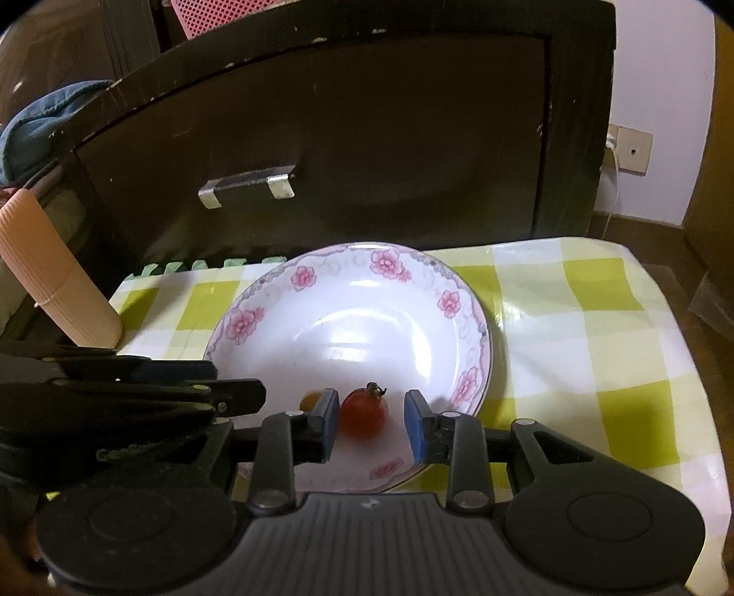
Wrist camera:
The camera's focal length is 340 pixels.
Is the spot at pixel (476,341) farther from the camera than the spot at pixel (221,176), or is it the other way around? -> I'd go with the spot at pixel (221,176).
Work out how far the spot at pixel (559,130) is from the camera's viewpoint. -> Approximately 17.7 centimeters.
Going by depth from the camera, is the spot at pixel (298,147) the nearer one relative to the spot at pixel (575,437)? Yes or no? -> No
